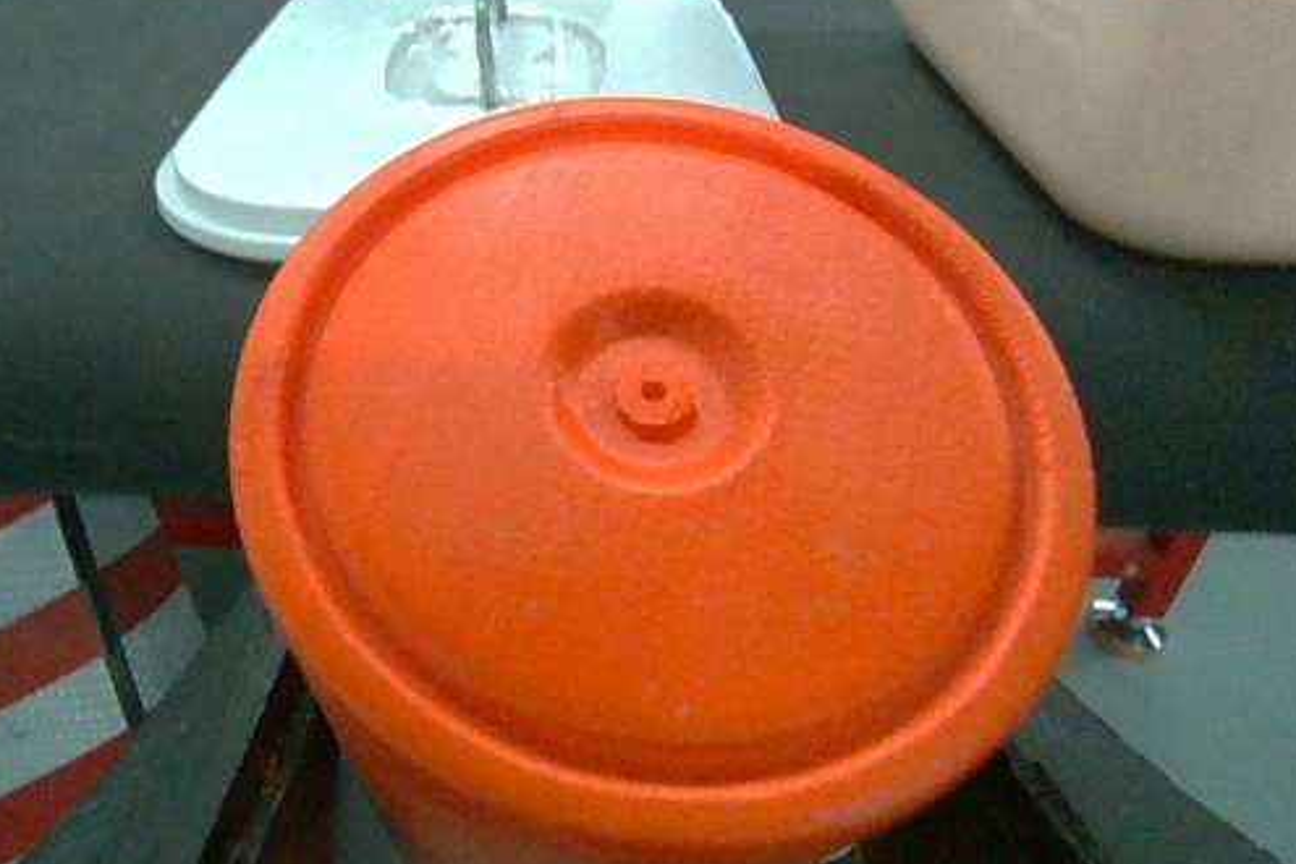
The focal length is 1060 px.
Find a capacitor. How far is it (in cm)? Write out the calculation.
Pixel: (658, 509)
Edges: (472, 124), (857, 845)
Size in the image = √((857 - 472)² + (845 - 124)²) = 817 px
Real size ≈ 4.7 cm
Distance from the camera = focal length × real size / size in the image = 1060 × 4.7 / 817 = 6.1 cm
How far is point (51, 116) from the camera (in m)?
0.47
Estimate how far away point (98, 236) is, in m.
0.37
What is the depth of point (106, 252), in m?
0.36
